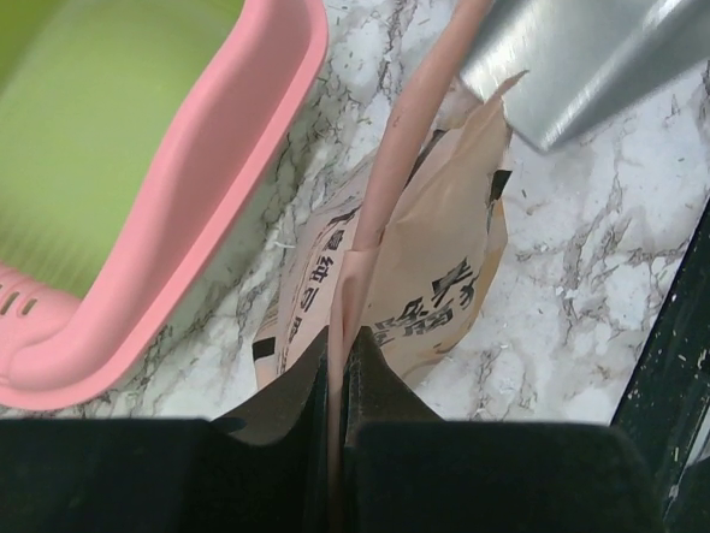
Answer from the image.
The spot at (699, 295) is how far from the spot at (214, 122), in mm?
My estimate is 406 millimetres.

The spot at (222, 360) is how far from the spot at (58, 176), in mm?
My estimate is 207 millimetres.

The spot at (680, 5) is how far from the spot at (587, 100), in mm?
My estimate is 38 millimetres.

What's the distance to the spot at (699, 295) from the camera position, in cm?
Estimated at 39.0 centimetres.

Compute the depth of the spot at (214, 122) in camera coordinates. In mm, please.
274 millimetres, roughly.

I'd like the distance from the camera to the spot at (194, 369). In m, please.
I'd say 0.377 metres.

